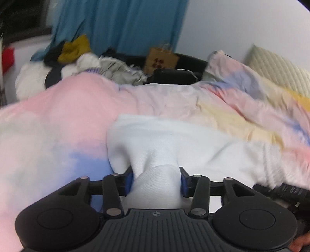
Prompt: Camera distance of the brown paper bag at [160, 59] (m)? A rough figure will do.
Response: Around 1.44 metres.

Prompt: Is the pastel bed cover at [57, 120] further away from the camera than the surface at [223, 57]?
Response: no

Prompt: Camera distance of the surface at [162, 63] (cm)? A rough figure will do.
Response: It's about 146 centimetres away.

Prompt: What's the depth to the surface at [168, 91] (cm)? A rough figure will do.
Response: It's roughly 57 centimetres from the lens.

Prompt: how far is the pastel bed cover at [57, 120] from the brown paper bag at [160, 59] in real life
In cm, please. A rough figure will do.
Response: Looks like 142 centimetres.

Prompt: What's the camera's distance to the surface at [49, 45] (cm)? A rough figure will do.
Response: The camera is 90 centimetres from the surface at [49, 45].

